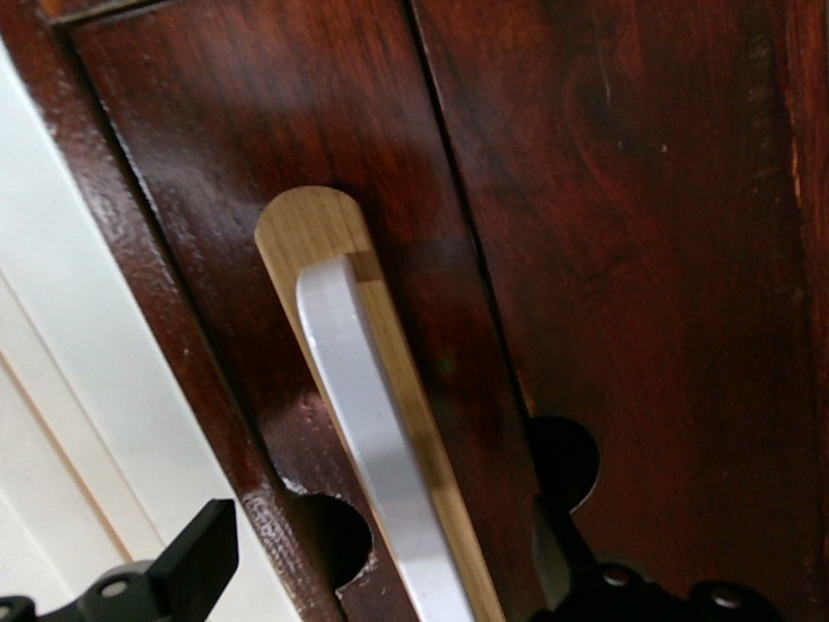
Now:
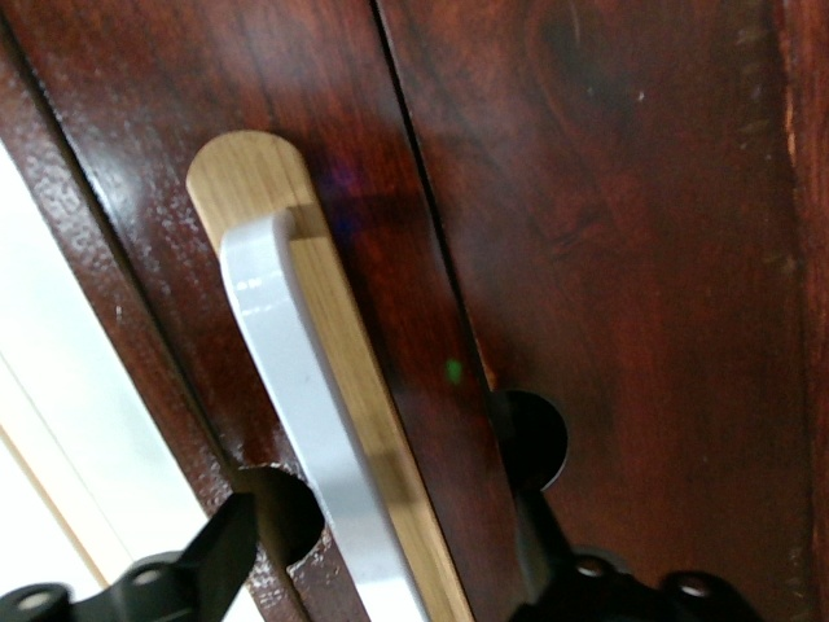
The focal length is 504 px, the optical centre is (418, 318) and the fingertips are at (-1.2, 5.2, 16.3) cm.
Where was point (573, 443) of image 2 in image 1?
[604, 463]
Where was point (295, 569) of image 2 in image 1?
[343, 591]
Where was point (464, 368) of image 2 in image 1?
[503, 394]
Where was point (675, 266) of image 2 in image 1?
[696, 298]
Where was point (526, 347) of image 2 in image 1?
[562, 376]
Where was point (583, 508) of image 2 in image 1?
[613, 524]
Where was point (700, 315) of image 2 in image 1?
[718, 342]
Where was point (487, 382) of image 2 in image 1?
[527, 409]
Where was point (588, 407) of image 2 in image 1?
[618, 429]
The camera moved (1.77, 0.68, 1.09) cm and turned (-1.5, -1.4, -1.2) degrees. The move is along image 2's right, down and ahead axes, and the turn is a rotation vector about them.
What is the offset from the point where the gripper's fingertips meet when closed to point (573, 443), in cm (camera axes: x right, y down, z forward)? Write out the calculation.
Same point in image 1: (604, 463)
Lens distortion: small
With the camera's turn undone = (604, 463) rotated by (1.5, 1.4, 1.2) degrees = (614, 454)
Shift in x = 614 - 573 = 41 px
Pixels from centre = 614 - 418 = 196 px
Depth = (focal length · move right - pixels from centre · move ahead) / shift = (504 · 1.77 - 196 · 1.09) / 41 = (892.08 - 213.64) / 41 = 678.44 / 41 = 16.5 cm
Right of the camera = (x - centre x) · depth / focal length = (573 - 418) · 16.5 / 504 = 5.1 cm
Down from the camera = (y - centre y) · depth / focal length = (443 - 318) · 16.5 / 504 = 4.1 cm
From the fingertips = (right, down, depth) - fingertips = (5.1, 4.1, 16.5) - (-1.2, 5.2, 16.3) = (6.3, -1.1, 0.2) cm
Would the fingertips close on that exact spot? no
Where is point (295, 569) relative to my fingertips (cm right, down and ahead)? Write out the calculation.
Same point in image 1: (343, 591)
Lens distortion: small
With the camera's turn undone = (343, 591) rotated by (1.5, 1.4, 1.2) degrees = (351, 572)
Shift in x = 351 - 295 = 56 px
Pixels from centre = 351 - 418 = -67 px
Depth = (focal length · move right - pixels from centre · move ahead) / shift = (504 · 1.77 - (-67) · 1.09) / 56 = (892.08 - (-73.03)) / 56 = 965.11 / 56 = 17.2 cm
Right of the camera = (x - centre x) · depth / focal length = (295 - 418) · 17.2 / 504 = -4.2 cm
Down from the camera = (y - centre y) · depth / focal length = (569 - 318) · 17.2 / 504 = 8.6 cm
From the fingertips = (right, down, depth) - fingertips = (-4.2, 8.6, 17.2) - (-1.2, 5.2, 16.3) = (-3.0, 3.4, 0.9) cm
Would the fingertips close on that exact spot? no
